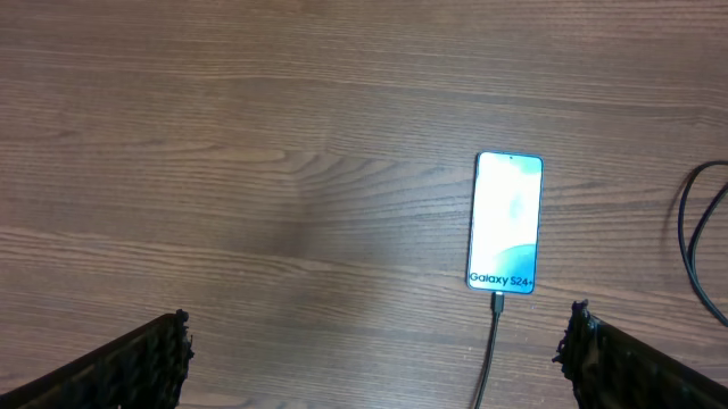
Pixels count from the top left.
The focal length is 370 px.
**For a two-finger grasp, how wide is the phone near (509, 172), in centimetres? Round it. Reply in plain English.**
Width-wise, the phone near (509, 172) comes in at 7 centimetres.

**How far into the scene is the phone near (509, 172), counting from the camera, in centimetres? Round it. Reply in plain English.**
In this image, the depth of the phone near (509, 172) is roughly 42 centimetres.

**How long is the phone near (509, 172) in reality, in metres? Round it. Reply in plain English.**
The estimate for the length of the phone near (509, 172) is 0.16 metres.

